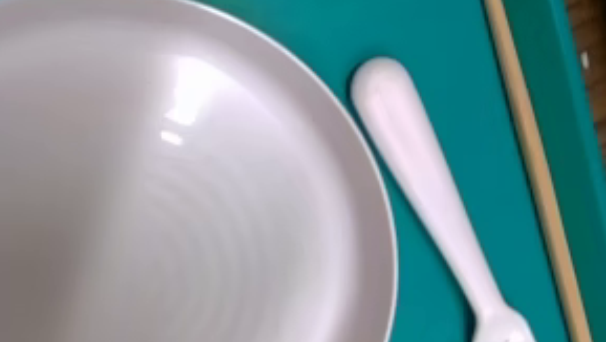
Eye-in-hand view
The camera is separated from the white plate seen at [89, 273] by 222mm.
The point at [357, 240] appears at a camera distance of 233mm.
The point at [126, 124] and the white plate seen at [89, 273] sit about 51mm from each other.
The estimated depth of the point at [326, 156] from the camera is 227mm.
